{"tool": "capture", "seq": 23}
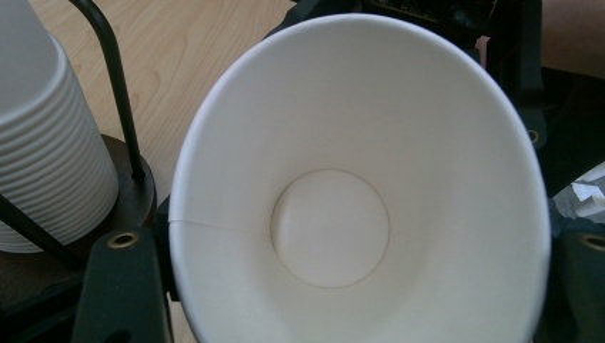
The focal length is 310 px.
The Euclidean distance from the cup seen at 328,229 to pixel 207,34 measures 0.292m.
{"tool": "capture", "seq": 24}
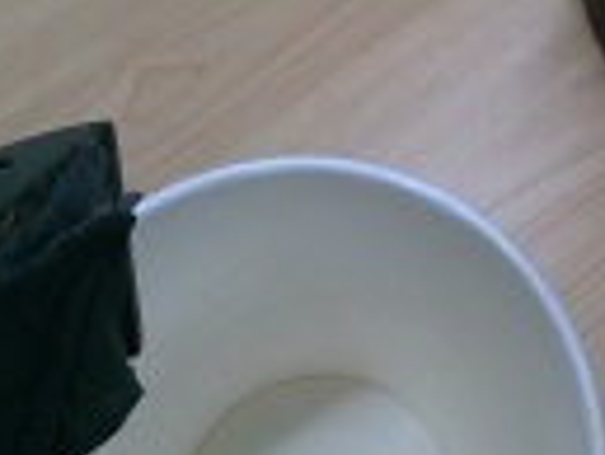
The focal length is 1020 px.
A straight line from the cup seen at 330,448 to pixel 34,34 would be 0.114m long.
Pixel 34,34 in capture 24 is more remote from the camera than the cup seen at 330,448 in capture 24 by 0.036m.
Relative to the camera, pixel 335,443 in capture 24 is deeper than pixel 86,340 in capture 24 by 0.121m.
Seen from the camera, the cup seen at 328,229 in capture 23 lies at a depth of 0.130m.
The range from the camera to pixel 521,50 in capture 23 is 0.113m.
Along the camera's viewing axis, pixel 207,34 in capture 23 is 0.335m out.
